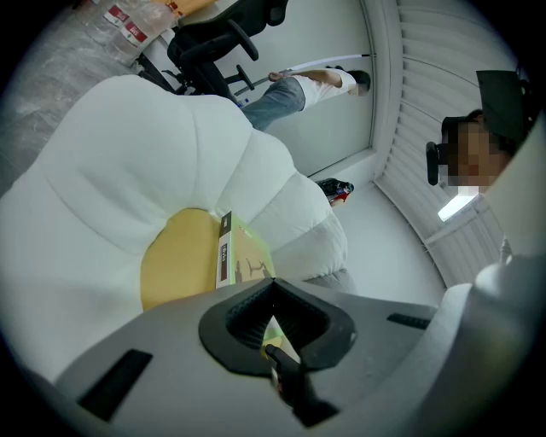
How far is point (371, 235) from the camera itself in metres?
2.072

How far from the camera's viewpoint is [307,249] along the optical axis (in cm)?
38.6

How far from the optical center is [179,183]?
0.143m

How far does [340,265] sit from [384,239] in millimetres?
2464

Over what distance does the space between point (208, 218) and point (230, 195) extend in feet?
0.293

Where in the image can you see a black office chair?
(213, 43)

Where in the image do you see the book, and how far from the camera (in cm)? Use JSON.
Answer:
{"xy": [235, 255], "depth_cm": 18.2}

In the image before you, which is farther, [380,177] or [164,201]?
[380,177]

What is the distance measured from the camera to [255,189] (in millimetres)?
332

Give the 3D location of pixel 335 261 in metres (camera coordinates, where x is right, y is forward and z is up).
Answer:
(0.216, 0.392, -0.150)

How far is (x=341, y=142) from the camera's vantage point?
5.716 ft

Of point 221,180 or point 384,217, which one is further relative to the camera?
point 384,217

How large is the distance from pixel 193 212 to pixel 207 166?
7.9cm

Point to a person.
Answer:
[299, 89]

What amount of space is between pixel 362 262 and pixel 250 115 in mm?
2586

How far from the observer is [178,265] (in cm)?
12.8

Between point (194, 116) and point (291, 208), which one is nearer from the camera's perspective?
point (194, 116)

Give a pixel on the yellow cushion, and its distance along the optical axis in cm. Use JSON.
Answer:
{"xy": [175, 265], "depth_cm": 12.5}

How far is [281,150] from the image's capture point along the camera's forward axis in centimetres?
36.6

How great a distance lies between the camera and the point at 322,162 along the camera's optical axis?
1.980 metres

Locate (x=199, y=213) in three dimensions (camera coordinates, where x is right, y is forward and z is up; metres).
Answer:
(-0.126, 0.207, 0.006)
